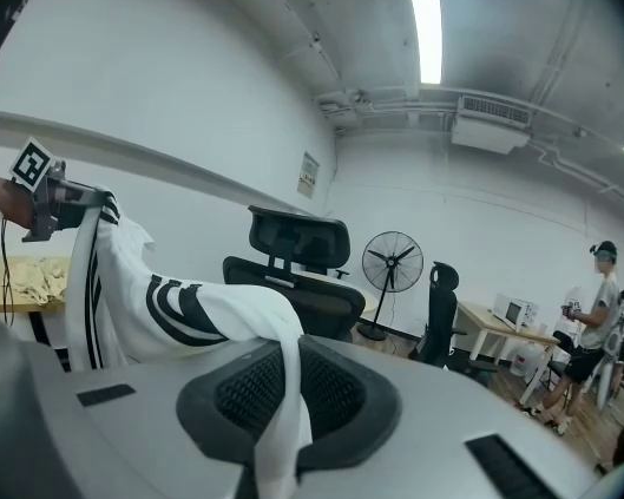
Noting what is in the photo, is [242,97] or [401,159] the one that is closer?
[242,97]

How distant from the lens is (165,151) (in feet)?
2.823

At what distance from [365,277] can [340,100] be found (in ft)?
8.677

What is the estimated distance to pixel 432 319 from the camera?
1128 millimetres

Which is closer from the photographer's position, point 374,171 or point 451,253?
point 451,253

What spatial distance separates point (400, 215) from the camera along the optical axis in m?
2.522

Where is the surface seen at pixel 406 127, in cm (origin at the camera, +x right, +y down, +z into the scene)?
(152.9, -191.8, 236.4)

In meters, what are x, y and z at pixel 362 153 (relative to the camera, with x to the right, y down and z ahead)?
(0.867, -1.597, 2.754)

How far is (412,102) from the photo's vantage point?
1832 mm

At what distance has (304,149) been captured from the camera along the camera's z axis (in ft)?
7.130

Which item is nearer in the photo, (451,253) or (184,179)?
(184,179)

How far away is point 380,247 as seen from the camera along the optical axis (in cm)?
233.7

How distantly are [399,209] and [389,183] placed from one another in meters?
0.436

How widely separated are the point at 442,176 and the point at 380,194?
3.240 feet

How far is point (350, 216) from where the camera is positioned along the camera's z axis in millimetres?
2846

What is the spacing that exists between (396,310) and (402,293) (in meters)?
0.279

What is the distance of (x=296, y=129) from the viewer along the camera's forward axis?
6.392ft

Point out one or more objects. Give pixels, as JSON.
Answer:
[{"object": "cloth", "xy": [275, 420]}, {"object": "person", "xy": [588, 326]}]
